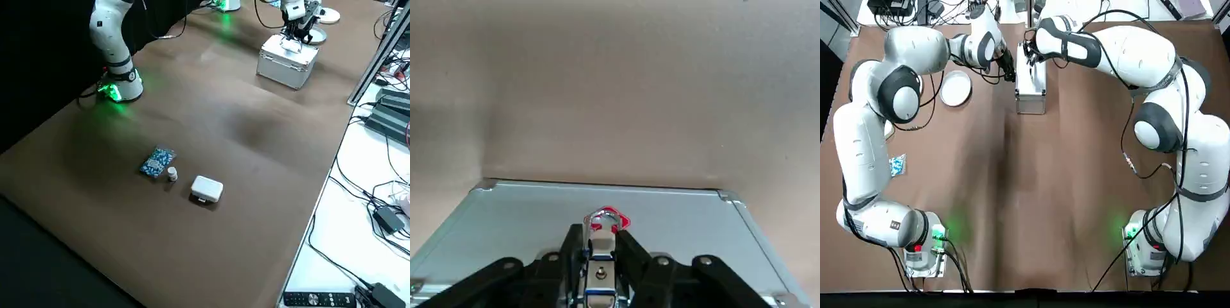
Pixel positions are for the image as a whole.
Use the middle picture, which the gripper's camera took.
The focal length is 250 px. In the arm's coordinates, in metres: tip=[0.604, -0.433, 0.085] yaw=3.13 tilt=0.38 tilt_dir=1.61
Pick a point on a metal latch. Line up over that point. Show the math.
Metal latch: pixel (601, 273)
Spot straight below the gripper: (602, 238)
Error right in the image: about -0.001 m
Error up in the image: about -0.003 m
Image right, in the arm's axes = (cos(yaw), sin(yaw)) = (cos(3.13), sin(3.13)) = (-1.000, 0.012)
Image up, in the arm's axes = (-sin(yaw), cos(yaw)) = (-0.012, -1.000)
Move = error right * image right + error up * image up = -0.001 * (-1.000, 0.012) + (-0.003) * (-0.012, -1.000) = (0.001, 0.003) m
Goal = tip + move = (0.604, -0.433) + (0.001, 0.003) = (0.605, -0.430) m
Distance to move = sqrt(0.001^2 + 0.003^2) = 0.003 m
Lined up before the move (within 0.02 m)? 0.003 < 0.02, so yes
